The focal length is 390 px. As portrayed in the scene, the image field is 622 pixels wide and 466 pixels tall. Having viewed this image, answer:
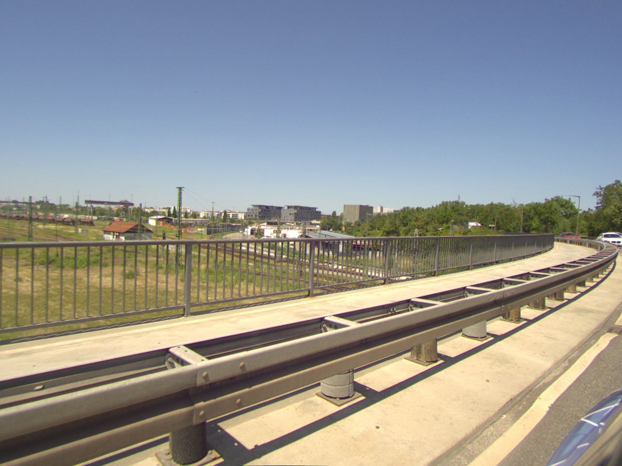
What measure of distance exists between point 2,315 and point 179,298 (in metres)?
16.4

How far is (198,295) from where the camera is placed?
45456mm

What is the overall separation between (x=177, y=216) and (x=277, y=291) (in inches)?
1037

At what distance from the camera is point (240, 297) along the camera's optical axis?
151 ft

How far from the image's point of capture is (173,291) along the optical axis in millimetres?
47053

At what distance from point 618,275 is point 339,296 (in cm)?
3554

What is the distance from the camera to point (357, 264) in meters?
7.65

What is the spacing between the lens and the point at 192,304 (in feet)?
135

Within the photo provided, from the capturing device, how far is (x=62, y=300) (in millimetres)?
39922

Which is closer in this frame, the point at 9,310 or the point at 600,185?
the point at 9,310

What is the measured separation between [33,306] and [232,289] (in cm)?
2172

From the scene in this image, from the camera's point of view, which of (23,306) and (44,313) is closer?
(44,313)

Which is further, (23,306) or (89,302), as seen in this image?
(89,302)

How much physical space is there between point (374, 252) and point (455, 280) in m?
2.59

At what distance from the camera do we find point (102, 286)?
48434 millimetres

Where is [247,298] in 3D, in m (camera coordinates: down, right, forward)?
(7.56, -7.63, 45.66)

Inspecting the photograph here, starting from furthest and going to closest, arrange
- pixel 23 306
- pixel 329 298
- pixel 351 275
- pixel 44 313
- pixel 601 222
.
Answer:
pixel 601 222
pixel 329 298
pixel 23 306
pixel 44 313
pixel 351 275

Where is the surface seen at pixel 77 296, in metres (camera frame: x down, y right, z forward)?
(6.94, -26.43, 41.91)

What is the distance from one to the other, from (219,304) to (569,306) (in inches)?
1475

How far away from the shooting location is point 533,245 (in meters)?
18.2

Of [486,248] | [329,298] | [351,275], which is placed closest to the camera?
[351,275]

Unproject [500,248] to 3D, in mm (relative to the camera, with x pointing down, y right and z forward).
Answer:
(521, 6564, 13991)

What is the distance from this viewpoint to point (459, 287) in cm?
836
